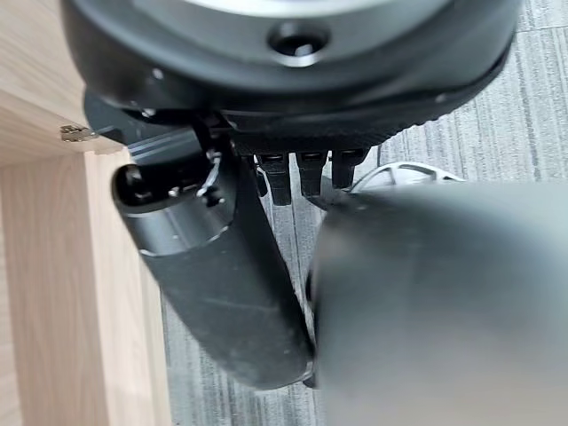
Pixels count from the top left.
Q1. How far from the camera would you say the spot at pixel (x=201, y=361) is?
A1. About 57.9 cm.

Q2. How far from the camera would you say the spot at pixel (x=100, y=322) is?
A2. About 54.7 cm.

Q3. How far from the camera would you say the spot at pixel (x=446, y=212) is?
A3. About 6.6 cm.

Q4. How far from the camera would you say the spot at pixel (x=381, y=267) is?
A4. About 6.8 cm.

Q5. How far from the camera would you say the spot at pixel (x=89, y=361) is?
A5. About 54.9 cm.

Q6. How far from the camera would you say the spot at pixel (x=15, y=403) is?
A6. About 57.3 cm.

